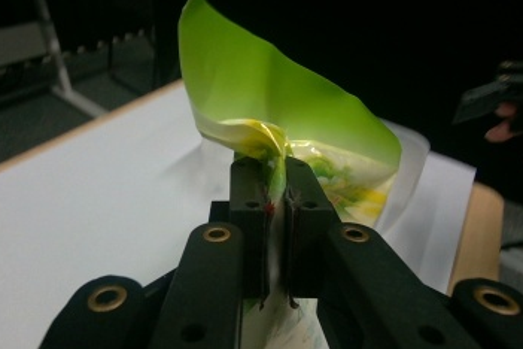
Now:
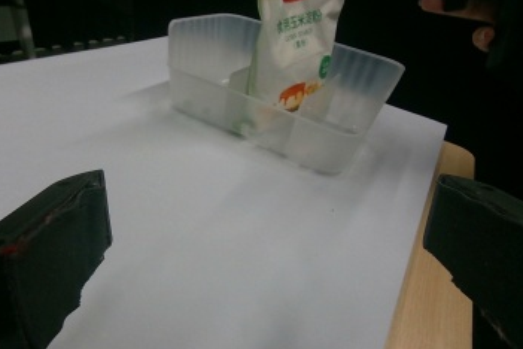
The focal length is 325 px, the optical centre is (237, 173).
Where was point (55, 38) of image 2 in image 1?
[79, 38]
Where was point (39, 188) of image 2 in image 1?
hidden
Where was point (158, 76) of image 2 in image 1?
[191, 140]
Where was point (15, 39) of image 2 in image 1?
[44, 52]
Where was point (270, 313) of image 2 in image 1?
out of view
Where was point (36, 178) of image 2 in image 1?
hidden
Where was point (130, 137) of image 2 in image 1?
[175, 228]
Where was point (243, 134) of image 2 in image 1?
hidden
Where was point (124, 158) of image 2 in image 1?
[173, 256]
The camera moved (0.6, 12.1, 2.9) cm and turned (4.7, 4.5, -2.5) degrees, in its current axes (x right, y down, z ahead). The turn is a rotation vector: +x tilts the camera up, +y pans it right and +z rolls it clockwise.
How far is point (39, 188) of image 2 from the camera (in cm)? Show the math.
In image 1: hidden, so can't triangulate
Estimated depth ≈ 24.5 cm
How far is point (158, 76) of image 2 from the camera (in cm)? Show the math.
In image 1: (191, 140)
Lens distortion: small
Corrected for the turn = (191, 140) rotated by (-4.7, -4.5, 2.5) degrees = (166, 164)
Disparity in y = 164 - 76 = 88 px
Pixels from centre = 164 - 173 = -9 px
Depth = (focal length × move down - pixels from centre × move ahead) / disparity = (325 × 12.1 - (-9) × 2.9) / 88 = (3932.5 - (-26.1)) / 88 = 3958.6 / 88 = 45.0 cm
